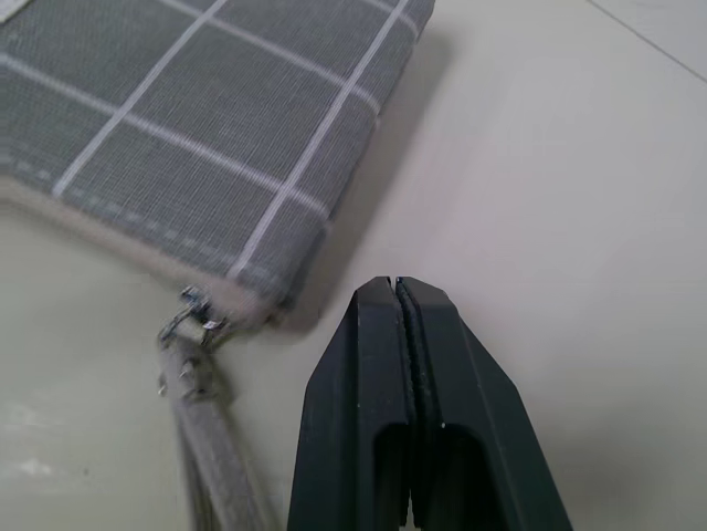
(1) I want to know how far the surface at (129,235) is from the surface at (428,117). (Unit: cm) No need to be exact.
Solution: Approx. 9 cm.
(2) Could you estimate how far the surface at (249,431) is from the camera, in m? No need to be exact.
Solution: Approx. 0.09 m.
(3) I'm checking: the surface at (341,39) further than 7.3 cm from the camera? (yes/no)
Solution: Yes.
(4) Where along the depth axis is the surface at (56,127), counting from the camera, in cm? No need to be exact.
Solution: Approx. 9 cm.
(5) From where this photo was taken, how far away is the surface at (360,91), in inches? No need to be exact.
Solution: Approx. 4 in.
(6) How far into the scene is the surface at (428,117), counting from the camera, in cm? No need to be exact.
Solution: Approx. 13 cm.
